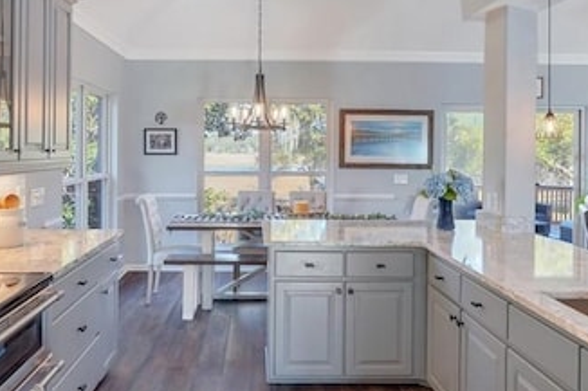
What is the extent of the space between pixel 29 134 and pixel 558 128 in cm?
637

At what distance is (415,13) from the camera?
5.78 metres

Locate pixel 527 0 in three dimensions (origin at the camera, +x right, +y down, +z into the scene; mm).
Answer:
(1485, -1255, 3223)

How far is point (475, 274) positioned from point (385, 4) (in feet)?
13.2

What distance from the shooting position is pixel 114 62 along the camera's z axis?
18.3 ft

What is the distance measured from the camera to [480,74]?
6472mm

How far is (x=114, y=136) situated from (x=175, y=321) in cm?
241

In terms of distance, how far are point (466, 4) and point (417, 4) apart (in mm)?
2139

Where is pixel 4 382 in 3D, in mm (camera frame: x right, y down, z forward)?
(-1052, 668, 1889)

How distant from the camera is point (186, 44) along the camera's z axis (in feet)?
19.9

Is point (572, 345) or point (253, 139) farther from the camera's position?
point (253, 139)

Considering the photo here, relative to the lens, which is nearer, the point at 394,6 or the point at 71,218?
the point at 71,218

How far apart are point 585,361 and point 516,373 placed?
497 mm

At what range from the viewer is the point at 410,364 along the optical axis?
3.34m

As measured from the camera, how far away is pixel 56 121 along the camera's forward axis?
3153 mm

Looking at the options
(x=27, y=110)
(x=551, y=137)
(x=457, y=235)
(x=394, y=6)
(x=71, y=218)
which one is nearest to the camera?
(x=27, y=110)

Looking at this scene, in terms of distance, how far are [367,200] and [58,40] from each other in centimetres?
435

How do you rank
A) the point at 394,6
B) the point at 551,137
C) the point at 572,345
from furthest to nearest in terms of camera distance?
the point at 551,137, the point at 394,6, the point at 572,345

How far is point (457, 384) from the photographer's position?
2.86 meters

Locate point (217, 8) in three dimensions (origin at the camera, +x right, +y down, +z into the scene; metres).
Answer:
(-0.88, -2.14, 5.57)

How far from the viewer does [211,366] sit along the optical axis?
367 centimetres

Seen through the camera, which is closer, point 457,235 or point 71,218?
point 457,235

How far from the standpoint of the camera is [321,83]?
6.40m
